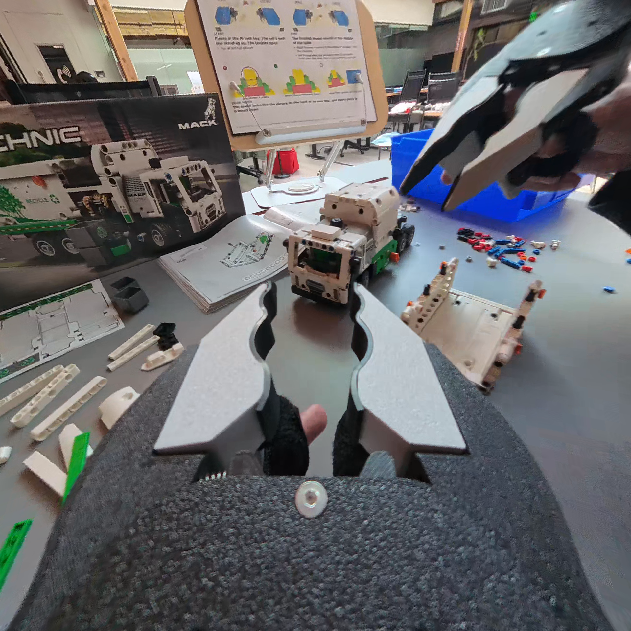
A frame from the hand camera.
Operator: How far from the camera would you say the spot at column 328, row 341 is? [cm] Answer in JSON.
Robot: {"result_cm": 25.3}
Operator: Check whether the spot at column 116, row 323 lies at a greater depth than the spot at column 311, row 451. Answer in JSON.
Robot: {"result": true}
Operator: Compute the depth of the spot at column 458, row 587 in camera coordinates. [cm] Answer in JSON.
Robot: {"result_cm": 4.0}
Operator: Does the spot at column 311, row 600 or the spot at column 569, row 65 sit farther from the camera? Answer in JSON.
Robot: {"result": "spot at column 569, row 65"}
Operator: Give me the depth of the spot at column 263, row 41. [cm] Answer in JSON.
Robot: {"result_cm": 45.0}
